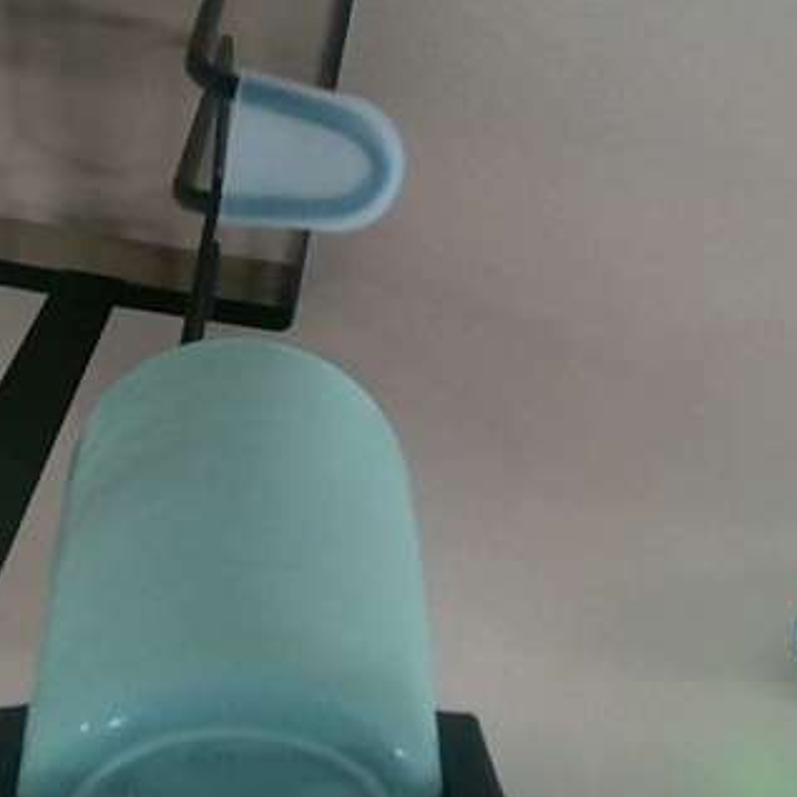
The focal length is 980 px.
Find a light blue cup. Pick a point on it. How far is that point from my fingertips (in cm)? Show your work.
Where the fingertips would meet: pixel (243, 757), depth: about 16.4 cm
Light blue cup: pixel (232, 788), depth: about 11.9 cm
Ahead = object depth - fingertip depth = 11.9 - 16.4 = -4.5 cm
Right of the fingertips: about 0.2 cm
Down from the fingertips: about -1.2 cm
Distance = sqrt(ahead^2 + right^2 + down^2) = sqrt((-4.5)^2 + 0.2^2 + (-1.2)^2) = 4.7 cm
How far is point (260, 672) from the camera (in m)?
0.118
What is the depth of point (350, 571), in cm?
13.8
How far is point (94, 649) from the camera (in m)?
0.128
